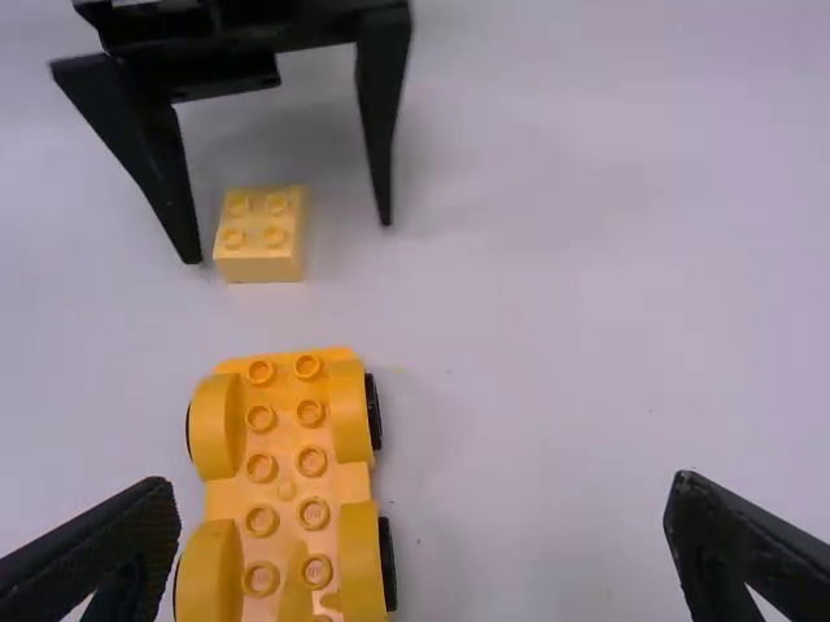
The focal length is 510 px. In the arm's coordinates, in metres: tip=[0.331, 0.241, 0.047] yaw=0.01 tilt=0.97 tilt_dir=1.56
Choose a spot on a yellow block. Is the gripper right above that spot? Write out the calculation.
Yellow block: pixel (257, 246)
Where the gripper would land: (415, 547)
Error right in the picture ≈ -0.063 m
Error up in the picture ≈ 0.110 m
Picture right, in the arm's axes = (cos(yaw), sin(yaw)) = (cos(0.01), sin(0.01)) = (1.000, 0.010)
Picture up, in the arm's axes = (-sin(yaw), cos(yaw)) = (-0.010, 1.000)
Move = error right * picture right + error up * picture up = -0.063 * (1.000, 0.010) + 0.110 * (-0.010, 1.000) = (-0.064, 0.109) m
Goal = tip + move = (0.331, 0.241) + (-0.064, 0.109) = (0.267, 0.350) m
Length of the move = sqrt((-0.064)^2 + 0.109^2) = 0.126 m
Lined up (within 0.02 m)? 0.126 >= 0.02, so no
